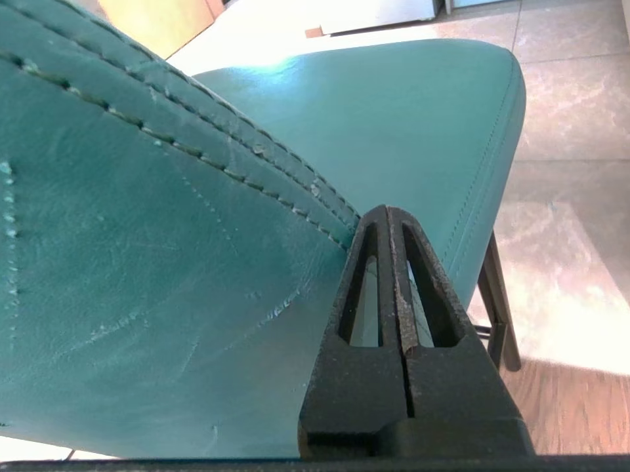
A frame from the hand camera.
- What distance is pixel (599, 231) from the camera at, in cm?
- About 89.5cm from the camera.
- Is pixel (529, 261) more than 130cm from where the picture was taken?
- no
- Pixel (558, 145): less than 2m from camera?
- yes
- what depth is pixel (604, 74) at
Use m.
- Somewhere near 1.302m.
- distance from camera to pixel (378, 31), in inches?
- It's 85.6in away.
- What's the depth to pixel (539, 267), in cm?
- About 87.9cm from the camera.
